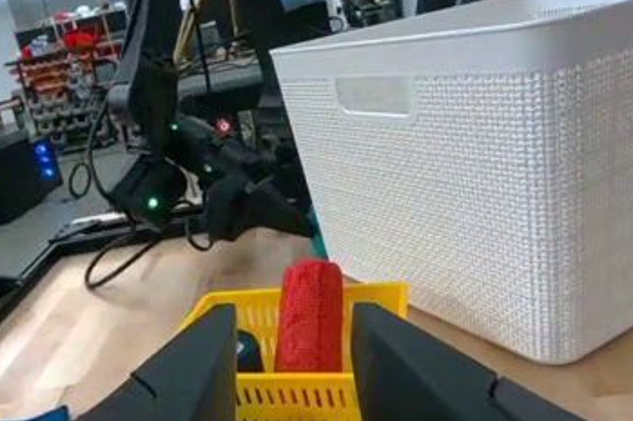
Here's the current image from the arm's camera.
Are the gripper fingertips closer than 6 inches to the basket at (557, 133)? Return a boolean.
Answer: false
